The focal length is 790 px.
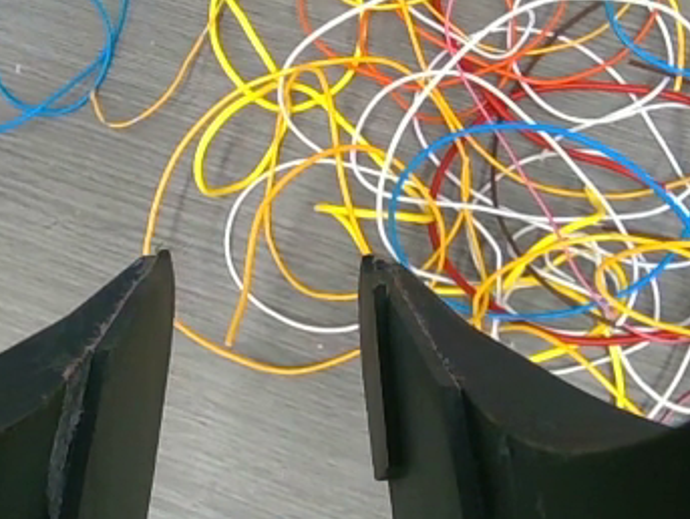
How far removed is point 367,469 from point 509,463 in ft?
0.878

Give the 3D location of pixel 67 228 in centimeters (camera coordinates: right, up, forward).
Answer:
(-11.8, 1.3, 32.6)

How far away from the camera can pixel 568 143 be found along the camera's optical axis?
324 mm

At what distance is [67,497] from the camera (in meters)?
0.080

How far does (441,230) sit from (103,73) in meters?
0.158

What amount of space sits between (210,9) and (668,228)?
0.208m

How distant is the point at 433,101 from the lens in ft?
1.061

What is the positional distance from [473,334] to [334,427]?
8.79 inches

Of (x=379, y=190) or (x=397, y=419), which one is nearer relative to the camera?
(x=397, y=419)

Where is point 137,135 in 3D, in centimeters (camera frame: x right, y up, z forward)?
(-8.8, 5.3, 32.6)

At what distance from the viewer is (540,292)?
32.2 cm

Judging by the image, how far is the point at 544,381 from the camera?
9.3cm

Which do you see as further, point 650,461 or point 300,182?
point 300,182

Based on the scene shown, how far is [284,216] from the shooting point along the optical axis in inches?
12.78

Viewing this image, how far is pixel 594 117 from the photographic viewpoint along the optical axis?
324mm

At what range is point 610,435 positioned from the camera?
7.2cm

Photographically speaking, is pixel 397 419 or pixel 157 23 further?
pixel 157 23

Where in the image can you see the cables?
(542, 149)
